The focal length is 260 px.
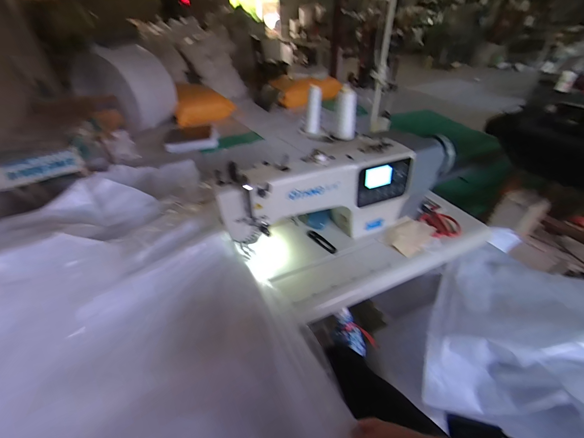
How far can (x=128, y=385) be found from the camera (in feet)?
1.661

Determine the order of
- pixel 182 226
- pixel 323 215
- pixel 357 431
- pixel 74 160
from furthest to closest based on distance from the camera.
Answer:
1. pixel 74 160
2. pixel 323 215
3. pixel 182 226
4. pixel 357 431

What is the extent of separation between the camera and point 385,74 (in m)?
0.851

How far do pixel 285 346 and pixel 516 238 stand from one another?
1055 millimetres

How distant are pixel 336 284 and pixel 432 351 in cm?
41.6

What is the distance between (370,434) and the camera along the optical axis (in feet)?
1.274

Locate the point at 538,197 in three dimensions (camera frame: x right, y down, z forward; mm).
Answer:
(1407, -123, 1462)

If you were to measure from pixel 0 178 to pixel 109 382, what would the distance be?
193.1 centimetres

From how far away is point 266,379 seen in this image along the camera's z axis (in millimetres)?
477

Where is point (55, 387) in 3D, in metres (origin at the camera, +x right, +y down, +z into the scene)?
(-0.385, 0.274, 0.417)

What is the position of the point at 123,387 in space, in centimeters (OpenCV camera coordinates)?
(-32.9, 33.0, 50.2)

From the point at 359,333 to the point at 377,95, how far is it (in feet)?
2.588

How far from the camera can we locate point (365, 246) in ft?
2.171

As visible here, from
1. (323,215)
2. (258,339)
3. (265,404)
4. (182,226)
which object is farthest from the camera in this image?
(323,215)

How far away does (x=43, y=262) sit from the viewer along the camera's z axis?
434 millimetres

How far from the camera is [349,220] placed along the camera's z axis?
66.4 cm

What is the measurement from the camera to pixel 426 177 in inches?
28.74

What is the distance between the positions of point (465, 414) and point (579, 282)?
18.51 inches

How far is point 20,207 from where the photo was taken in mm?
1726

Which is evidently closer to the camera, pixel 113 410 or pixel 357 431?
pixel 357 431

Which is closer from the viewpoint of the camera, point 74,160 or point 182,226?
point 182,226

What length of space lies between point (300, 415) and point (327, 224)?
0.451 m

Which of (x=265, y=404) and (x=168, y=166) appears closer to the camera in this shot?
(x=265, y=404)
